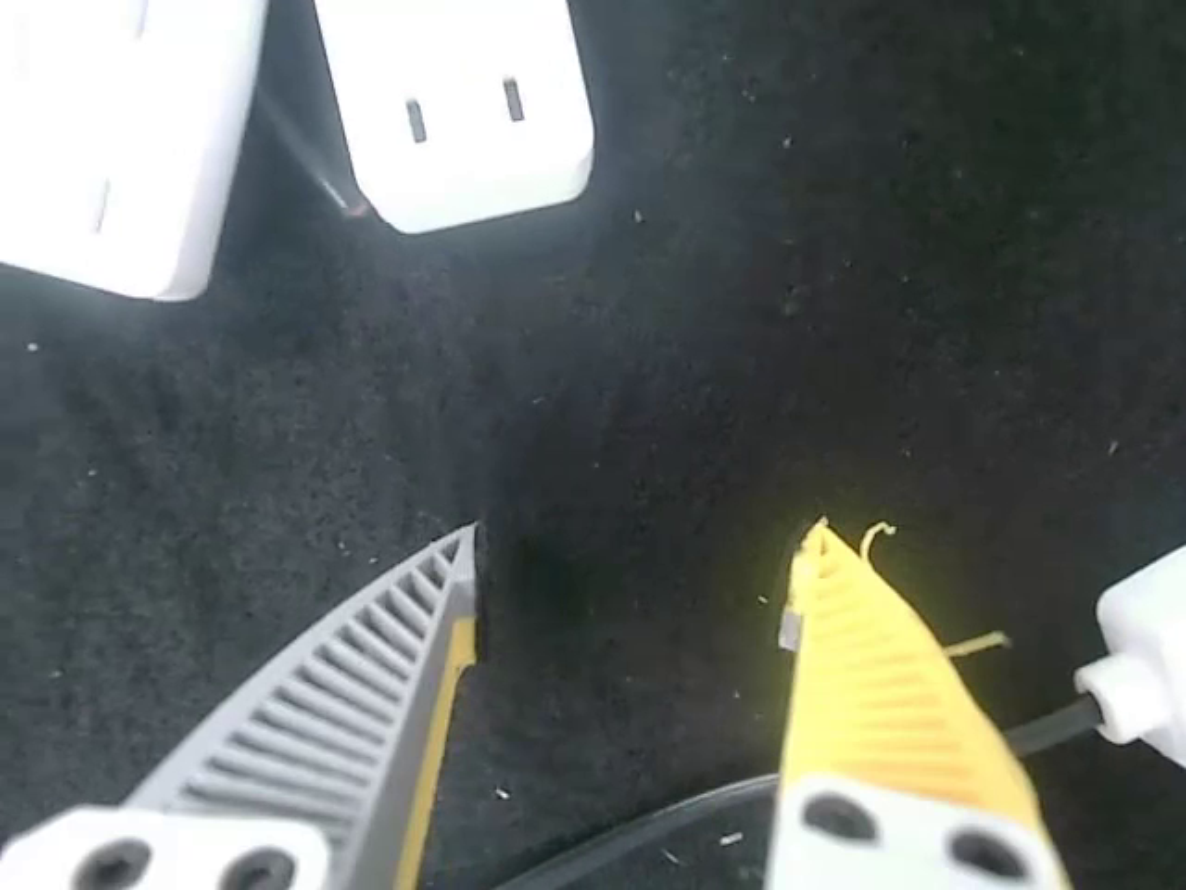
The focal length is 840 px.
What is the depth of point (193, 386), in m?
0.130
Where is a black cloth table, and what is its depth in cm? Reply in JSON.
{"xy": [779, 279], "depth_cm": 12.9}
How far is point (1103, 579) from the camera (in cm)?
13.4
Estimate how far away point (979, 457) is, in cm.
13.2
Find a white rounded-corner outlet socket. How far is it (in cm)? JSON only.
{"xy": [466, 102], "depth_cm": 10.4}
